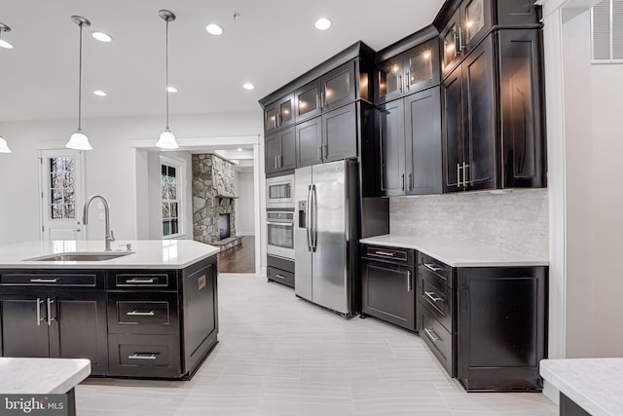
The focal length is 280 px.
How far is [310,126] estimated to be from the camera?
3.67 m

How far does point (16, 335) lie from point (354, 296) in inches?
112

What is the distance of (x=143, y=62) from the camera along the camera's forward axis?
3266mm

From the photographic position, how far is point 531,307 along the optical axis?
1853mm

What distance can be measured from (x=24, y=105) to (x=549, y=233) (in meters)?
6.96

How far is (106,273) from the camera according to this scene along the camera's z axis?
2010 mm

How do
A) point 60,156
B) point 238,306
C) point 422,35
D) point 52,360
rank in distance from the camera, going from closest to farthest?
point 52,360, point 422,35, point 238,306, point 60,156

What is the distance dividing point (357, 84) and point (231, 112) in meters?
2.66

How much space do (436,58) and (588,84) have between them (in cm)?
127

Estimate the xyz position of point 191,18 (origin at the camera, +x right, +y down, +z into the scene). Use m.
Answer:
(-1.07, -1.69, 2.51)

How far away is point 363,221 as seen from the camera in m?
3.14

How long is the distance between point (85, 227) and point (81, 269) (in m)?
3.89

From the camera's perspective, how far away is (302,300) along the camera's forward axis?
3729 millimetres

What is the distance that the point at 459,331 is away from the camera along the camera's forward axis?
194 cm

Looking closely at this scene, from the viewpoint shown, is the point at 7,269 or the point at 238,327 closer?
the point at 7,269

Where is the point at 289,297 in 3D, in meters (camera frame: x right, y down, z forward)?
(-0.30, 1.22, 3.85)

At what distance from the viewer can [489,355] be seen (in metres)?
1.90

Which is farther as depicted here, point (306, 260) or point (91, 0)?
point (306, 260)

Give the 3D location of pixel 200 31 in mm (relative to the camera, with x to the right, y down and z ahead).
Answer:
(-1068, -1688, 2701)

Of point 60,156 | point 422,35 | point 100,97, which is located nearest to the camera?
point 422,35

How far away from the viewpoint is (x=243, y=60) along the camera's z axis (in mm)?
3287

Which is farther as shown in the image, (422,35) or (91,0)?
(422,35)

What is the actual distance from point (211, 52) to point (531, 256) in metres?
3.51
